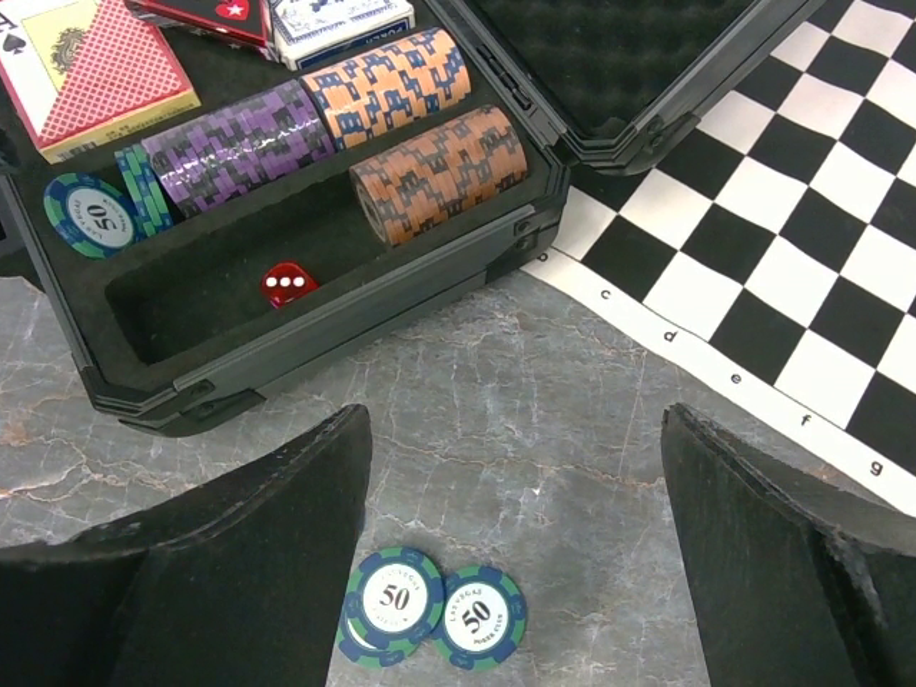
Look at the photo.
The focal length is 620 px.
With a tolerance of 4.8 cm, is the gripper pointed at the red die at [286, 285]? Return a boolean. False
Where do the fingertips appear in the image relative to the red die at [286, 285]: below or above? Below
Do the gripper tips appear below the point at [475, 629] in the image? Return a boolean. False
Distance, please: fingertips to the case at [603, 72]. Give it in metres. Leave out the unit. 0.203
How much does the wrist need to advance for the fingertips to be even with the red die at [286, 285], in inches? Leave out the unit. 3.7
